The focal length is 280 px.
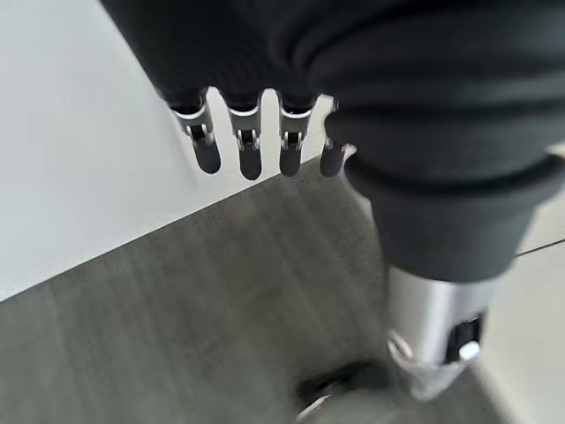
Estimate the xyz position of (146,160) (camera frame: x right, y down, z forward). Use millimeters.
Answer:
(-243, -116, 477)

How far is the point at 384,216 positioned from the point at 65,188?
0.533 meters

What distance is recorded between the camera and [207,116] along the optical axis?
0.141 metres

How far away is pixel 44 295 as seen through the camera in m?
0.558

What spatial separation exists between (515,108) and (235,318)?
57.6 centimetres

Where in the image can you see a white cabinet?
(79, 159)

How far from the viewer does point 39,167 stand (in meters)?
0.386

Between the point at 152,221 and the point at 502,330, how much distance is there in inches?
30.87

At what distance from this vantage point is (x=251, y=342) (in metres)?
0.548

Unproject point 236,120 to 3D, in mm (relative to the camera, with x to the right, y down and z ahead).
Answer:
(-28, -59, 151)

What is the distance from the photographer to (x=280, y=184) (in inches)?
26.43

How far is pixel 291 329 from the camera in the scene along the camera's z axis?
1.837 ft

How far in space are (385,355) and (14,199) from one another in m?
0.682

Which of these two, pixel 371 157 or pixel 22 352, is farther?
pixel 22 352

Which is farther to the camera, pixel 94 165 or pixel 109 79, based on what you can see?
pixel 94 165

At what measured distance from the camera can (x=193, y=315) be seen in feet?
1.840

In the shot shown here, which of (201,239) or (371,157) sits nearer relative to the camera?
(371,157)

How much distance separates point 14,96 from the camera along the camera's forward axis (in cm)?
30.1
